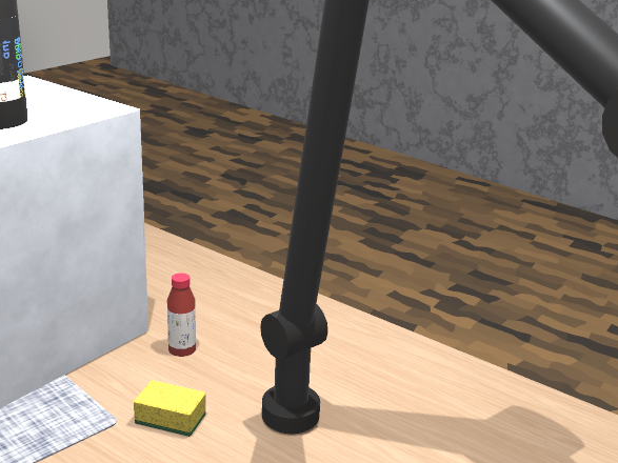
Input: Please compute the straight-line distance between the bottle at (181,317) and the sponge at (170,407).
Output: 0.7 ft
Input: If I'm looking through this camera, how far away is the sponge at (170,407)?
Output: 4.0 ft
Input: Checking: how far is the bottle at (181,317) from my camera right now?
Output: 4.6 ft
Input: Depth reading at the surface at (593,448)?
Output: 4.1 ft
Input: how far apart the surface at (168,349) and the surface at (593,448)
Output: 2.2 ft
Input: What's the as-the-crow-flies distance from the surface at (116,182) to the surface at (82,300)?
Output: 0.6 ft
